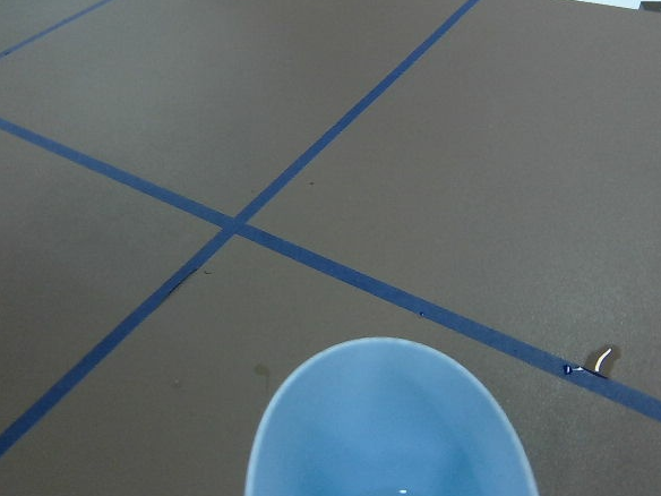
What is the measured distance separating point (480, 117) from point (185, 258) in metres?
0.24

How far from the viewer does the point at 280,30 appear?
52.3cm

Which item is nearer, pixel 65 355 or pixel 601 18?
pixel 65 355

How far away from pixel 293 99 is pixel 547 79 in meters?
0.20

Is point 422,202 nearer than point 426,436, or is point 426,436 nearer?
point 426,436

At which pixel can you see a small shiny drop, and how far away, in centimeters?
(600, 361), 24.6 centimeters

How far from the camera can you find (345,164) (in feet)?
1.20

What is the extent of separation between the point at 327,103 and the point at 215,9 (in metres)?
0.24

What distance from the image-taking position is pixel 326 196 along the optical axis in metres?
0.35

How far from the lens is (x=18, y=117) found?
1.507 ft

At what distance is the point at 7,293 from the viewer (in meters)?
0.32

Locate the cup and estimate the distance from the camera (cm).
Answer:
(393, 443), 19.2 cm

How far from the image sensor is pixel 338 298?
28.7 centimetres

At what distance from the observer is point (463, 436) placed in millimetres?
175

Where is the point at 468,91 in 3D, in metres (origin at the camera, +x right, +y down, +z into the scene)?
(0.110, -0.125, 0.414)

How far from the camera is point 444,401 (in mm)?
173

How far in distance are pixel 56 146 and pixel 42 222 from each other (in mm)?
92

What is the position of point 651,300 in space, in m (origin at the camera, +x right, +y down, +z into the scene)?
(0.166, 0.027, 0.266)
